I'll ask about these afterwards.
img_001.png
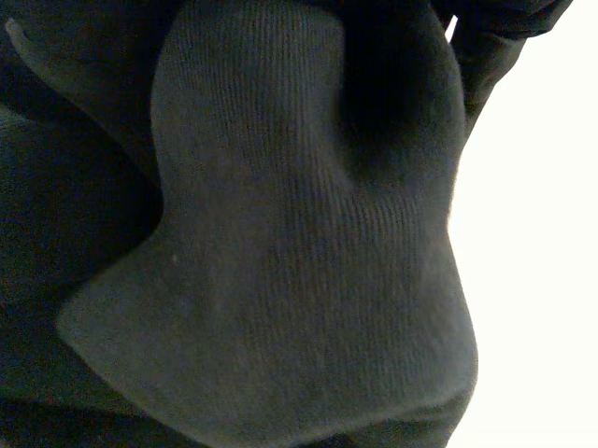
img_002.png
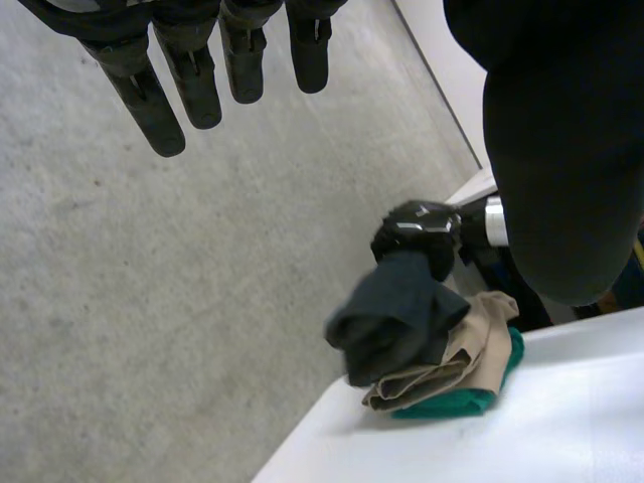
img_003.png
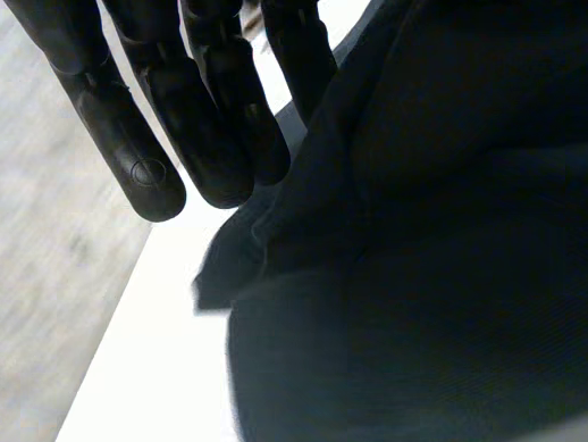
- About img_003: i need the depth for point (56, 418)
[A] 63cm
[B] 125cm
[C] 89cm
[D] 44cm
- [D]
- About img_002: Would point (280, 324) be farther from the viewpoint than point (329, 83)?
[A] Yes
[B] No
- [B]
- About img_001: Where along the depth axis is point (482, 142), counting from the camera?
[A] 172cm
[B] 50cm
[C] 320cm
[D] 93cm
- [B]
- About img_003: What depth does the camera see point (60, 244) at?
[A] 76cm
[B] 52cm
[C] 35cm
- [B]
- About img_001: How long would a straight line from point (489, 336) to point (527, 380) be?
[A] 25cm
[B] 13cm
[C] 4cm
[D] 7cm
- [D]
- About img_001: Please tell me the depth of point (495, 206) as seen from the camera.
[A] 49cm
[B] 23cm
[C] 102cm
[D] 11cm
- [A]
